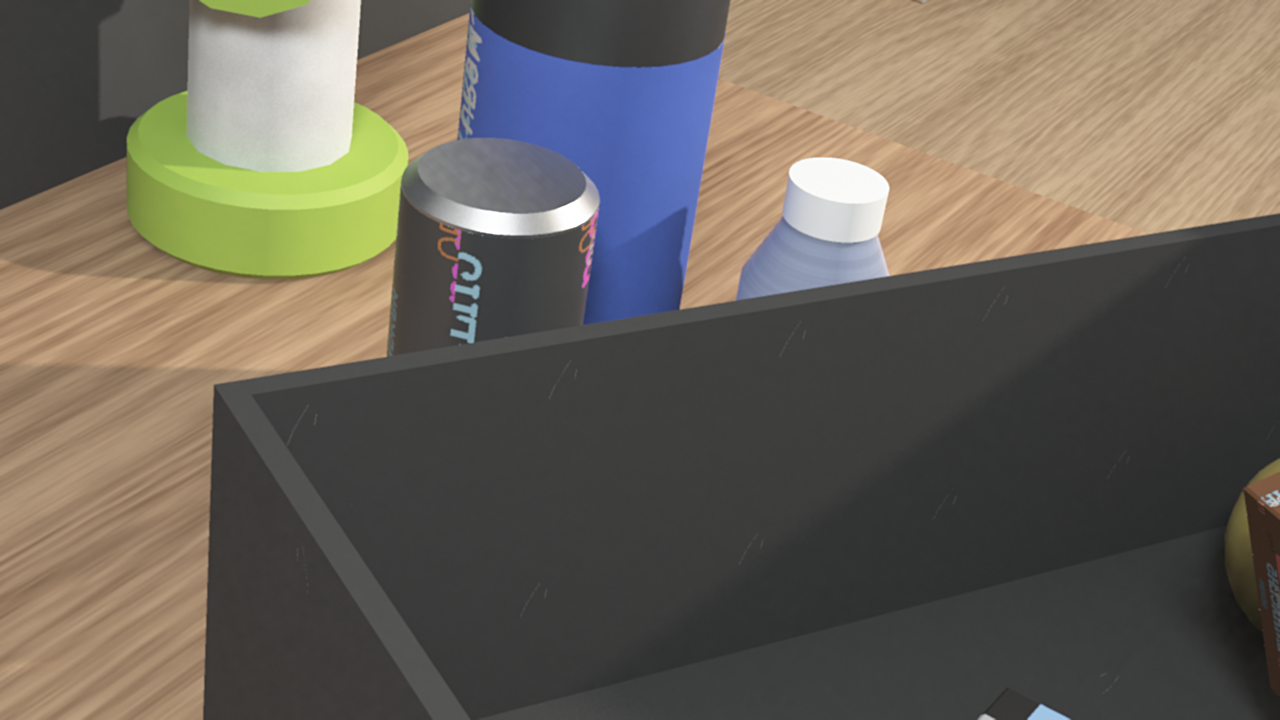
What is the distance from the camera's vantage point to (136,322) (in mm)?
710

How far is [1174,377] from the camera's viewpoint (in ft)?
2.066

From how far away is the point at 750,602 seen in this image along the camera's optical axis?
58.5 cm

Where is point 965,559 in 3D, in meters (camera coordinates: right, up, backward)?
(0.099, -0.061, -0.625)

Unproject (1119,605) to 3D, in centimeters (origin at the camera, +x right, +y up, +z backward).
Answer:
(15.0, -7.7, -63.9)

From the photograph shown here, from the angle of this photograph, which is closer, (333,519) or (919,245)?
(333,519)

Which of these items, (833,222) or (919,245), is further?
(919,245)

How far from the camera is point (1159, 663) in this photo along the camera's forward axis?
2.021 ft

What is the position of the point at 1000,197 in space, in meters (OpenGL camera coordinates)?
(0.158, 0.071, -0.895)

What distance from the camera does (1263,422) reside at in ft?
2.185

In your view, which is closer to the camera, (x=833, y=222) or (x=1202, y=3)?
(x=833, y=222)

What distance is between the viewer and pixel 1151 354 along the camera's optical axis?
61.8 cm

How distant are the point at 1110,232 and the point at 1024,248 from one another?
0.049 metres

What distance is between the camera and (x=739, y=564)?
1.883 ft

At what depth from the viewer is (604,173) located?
592 millimetres

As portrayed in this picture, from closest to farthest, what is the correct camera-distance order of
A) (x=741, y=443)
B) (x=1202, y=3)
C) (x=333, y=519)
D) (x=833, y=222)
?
1. (x=333, y=519)
2. (x=741, y=443)
3. (x=833, y=222)
4. (x=1202, y=3)

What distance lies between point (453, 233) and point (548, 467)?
6.5 cm

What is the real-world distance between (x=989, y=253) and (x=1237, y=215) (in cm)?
224.1

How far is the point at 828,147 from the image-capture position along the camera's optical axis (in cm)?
91.7

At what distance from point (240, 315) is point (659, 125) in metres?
0.205

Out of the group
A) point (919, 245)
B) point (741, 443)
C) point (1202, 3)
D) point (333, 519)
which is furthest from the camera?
point (1202, 3)

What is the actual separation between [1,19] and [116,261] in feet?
0.310
